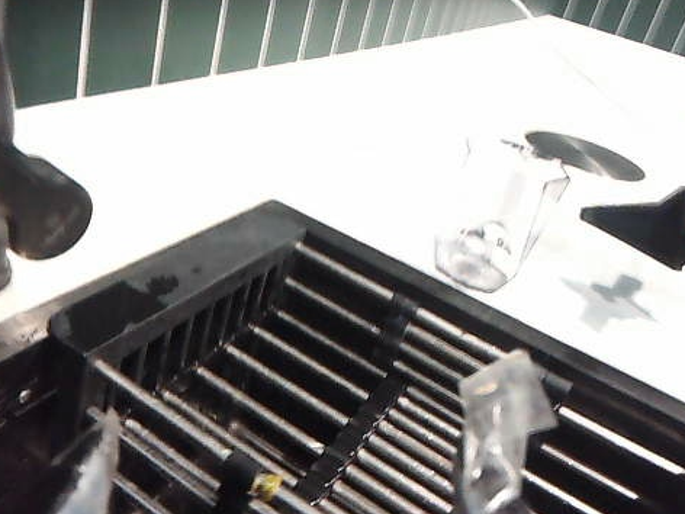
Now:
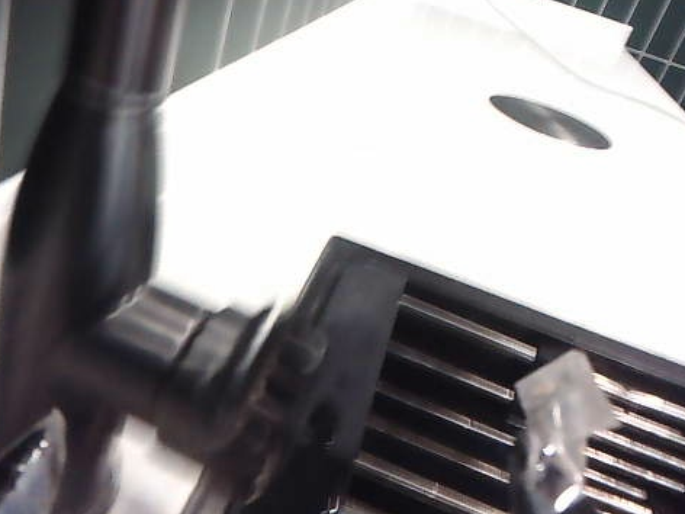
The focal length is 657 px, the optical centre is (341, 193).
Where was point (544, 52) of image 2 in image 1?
[638, 102]
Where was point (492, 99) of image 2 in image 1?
[529, 133]
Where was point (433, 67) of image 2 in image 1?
[483, 103]
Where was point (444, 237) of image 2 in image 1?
[373, 215]
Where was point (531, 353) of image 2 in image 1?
[390, 296]
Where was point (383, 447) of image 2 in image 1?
[264, 352]
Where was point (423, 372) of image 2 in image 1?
[311, 305]
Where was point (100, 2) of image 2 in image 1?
out of view
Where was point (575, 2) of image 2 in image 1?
out of view
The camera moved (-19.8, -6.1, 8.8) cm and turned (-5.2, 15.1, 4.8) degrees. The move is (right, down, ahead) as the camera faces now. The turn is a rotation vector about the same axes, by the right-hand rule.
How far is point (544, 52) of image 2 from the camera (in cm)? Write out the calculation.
In image 1: (638, 102)
Lens distortion: small
Without the rotation = (638, 102) rotated by (5.2, -15.1, -4.8) degrees = (441, 33)
Shift in x = 441 - 544 = -103 px
Pixels from centre = 441 - 341 = 100 px
Depth = (focal length * move right - pixels from centre * move ahead) / shift = (657 * (-19.8) - 100 * 8.8) / (-103) = (-13008.6 - 880) / (-103) = -13888.6 / (-103) = 134.8 cm
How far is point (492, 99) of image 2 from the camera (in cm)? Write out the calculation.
In image 1: (529, 133)
Lens distortion: small
Without the rotation = (529, 133) rotated by (5.2, -15.1, -4.8) degrees = (344, 67)
Shift in x = 344 - 492 = -148 px
Pixels from centre = 344 - 341 = 3 px
Depth = (focal length * move right - pixels from centre * move ahead) / shift = (657 * (-19.8) - 3 * 8.8) / (-148) = (-13008.6 - 26.4) / (-148) = -13035 / (-148) = 88.1 cm
